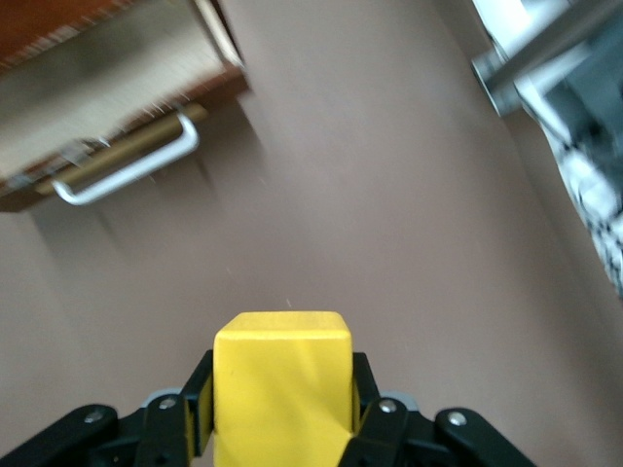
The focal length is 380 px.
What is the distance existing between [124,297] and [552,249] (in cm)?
65.5

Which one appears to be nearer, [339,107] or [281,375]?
[281,375]

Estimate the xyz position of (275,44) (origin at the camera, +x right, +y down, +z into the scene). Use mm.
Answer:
(-58, -289, 567)

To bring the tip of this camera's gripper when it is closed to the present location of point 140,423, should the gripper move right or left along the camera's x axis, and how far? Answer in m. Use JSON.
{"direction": "left", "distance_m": 0.039}

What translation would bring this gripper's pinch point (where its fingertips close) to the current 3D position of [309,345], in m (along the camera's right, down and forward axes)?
(0.009, -0.020, -0.029)

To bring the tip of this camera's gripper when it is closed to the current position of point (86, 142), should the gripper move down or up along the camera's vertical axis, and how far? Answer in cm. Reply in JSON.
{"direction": "up", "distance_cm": 15.6}

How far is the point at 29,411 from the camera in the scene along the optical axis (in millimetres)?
562

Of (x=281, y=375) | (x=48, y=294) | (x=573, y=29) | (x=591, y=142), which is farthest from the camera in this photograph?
(x=48, y=294)

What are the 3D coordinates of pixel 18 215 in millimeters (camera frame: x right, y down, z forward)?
(-444, -29, 561)

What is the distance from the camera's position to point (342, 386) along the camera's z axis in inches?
5.27

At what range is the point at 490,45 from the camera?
0.568 metres

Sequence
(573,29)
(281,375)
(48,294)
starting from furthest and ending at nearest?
(48,294)
(573,29)
(281,375)

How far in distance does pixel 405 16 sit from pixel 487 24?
0.395 feet

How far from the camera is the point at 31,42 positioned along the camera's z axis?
0.363 metres

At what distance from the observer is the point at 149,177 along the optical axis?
1.850 ft

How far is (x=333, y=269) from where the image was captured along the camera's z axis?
568 millimetres

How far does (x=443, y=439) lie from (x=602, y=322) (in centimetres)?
62.6

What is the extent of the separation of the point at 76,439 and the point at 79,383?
575 millimetres

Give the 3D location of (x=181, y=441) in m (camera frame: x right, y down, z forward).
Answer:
(-0.033, 0.052, 0.094)

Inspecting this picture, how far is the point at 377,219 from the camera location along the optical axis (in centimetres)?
56.9

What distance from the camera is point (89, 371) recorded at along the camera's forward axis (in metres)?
0.563

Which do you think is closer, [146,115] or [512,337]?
[146,115]

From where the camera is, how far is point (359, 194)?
0.568 meters

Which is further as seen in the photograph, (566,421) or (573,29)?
(566,421)

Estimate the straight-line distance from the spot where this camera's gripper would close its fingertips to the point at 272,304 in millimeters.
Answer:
408

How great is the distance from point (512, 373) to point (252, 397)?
567mm

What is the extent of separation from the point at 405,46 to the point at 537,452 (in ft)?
2.147
